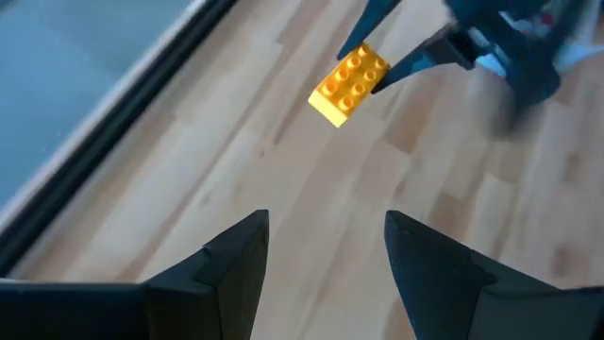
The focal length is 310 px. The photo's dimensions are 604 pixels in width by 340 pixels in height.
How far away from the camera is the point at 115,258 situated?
277mm

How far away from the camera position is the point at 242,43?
36.1cm

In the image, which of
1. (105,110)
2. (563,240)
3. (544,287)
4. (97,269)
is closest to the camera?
(544,287)

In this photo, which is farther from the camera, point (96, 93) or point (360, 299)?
point (96, 93)

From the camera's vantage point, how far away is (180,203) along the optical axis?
0.981 ft

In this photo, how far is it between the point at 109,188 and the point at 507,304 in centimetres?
33.0

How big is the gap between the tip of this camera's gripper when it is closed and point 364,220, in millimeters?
216

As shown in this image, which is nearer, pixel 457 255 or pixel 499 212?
pixel 457 255

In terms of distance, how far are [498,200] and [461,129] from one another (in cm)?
9.1

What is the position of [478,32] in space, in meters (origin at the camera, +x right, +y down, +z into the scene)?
(0.124, -0.099, 0.215)

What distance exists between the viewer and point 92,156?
291 millimetres

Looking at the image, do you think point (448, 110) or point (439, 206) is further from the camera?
point (448, 110)

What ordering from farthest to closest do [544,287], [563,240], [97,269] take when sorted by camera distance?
[563,240], [97,269], [544,287]

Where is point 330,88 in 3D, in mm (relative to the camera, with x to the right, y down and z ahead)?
(18, -59, 213)

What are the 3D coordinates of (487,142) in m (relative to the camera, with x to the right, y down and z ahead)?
(0.220, -0.037, 0.364)

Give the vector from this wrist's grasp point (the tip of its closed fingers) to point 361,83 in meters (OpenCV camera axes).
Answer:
(0.031, -0.082, 0.107)

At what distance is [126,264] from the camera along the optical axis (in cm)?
27.7

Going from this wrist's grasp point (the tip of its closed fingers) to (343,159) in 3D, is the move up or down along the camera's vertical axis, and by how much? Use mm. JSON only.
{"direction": "up", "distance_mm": 34}

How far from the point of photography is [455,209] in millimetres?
333

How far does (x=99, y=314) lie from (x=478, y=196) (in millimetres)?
376

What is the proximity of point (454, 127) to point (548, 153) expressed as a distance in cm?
12.3

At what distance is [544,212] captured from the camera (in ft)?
1.132

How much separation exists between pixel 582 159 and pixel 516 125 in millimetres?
90

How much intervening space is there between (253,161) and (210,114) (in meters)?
0.071

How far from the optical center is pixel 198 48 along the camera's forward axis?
352 millimetres

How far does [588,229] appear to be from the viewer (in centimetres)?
34.5

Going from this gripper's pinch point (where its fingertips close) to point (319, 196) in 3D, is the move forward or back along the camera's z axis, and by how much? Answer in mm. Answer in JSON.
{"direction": "forward", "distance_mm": 208}
